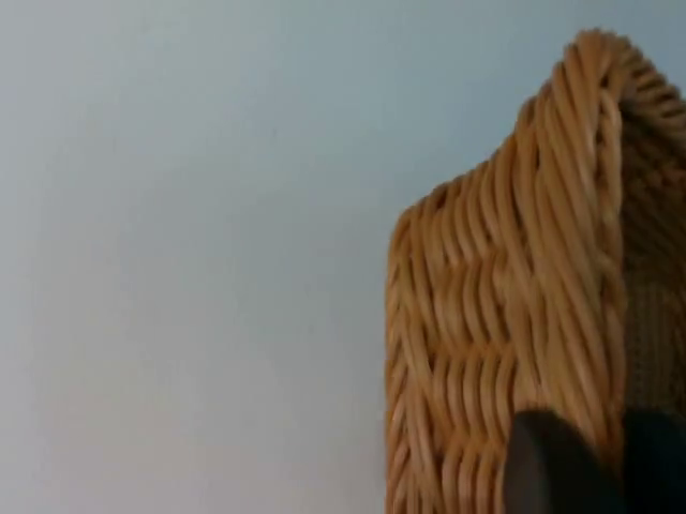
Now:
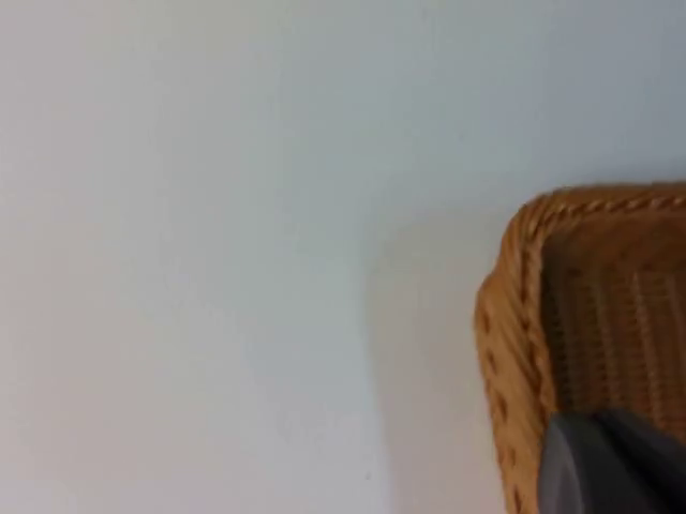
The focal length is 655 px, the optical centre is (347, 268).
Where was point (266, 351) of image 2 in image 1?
out of view
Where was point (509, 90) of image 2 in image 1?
[324, 72]
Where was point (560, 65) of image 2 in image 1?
[381, 56]
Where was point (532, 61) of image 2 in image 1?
[350, 46]
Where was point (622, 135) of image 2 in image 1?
[447, 139]
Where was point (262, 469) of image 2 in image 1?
out of view
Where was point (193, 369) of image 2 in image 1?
out of view
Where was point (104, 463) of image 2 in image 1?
out of view
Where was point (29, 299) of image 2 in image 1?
out of view
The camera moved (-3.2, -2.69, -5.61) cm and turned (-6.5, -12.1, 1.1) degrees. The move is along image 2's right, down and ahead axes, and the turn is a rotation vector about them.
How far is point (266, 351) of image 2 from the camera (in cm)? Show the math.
In image 1: out of view, so can't triangulate
Estimated depth ≈ 26.5 cm
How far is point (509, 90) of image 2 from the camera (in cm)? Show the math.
In image 1: (324, 72)
Lens distortion: small
With the camera's turn undone = (324, 72) rotated by (6.5, 12.1, -1.1) degrees = (461, -17)
Parallax in y = -17 - 90 = -107 px
Pixels from centre = -17 - 268 = -285 px
Depth = (focal length · move down - pixels from centre · move ahead) / parallax = (655 · (-2.69) - (-285) · (-5.61)) / (-107) = (-1761.95 - 1598.85) / (-107) = -3360.8 / (-107) = 31.4 cm
